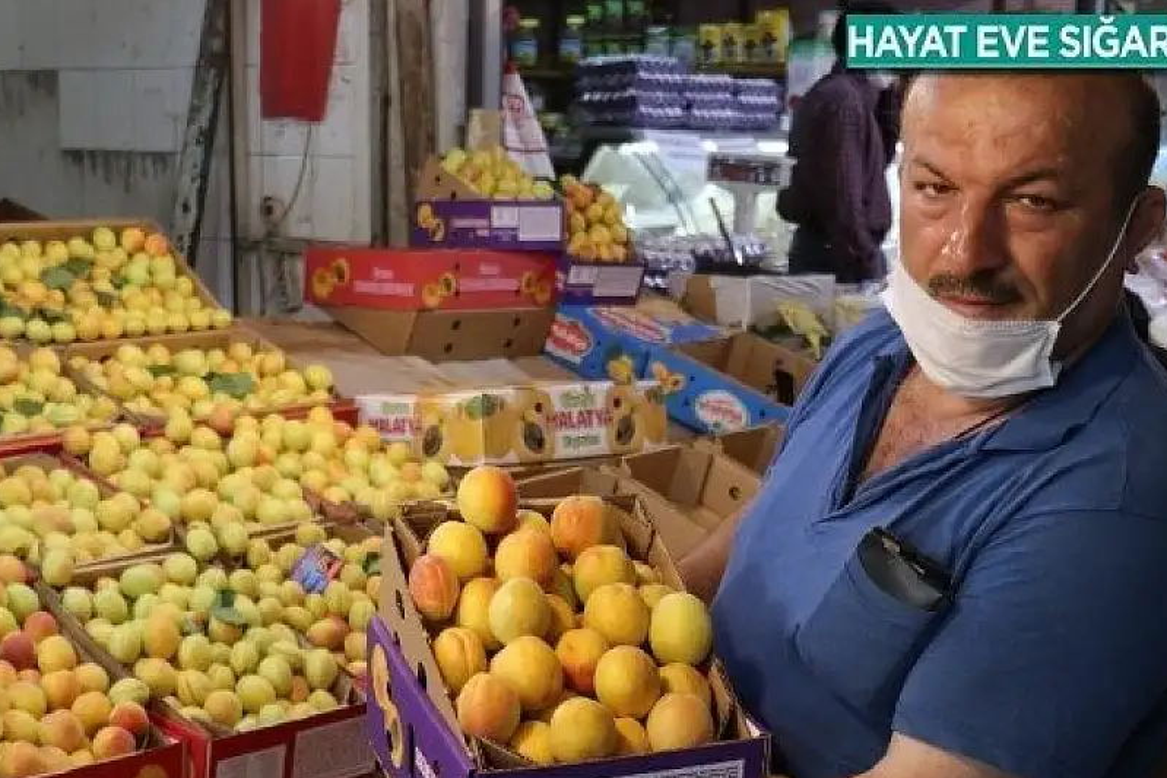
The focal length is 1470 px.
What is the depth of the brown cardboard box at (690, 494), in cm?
383.6
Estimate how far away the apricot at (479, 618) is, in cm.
169.3
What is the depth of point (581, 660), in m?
1.66
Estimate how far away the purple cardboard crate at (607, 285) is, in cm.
524.2
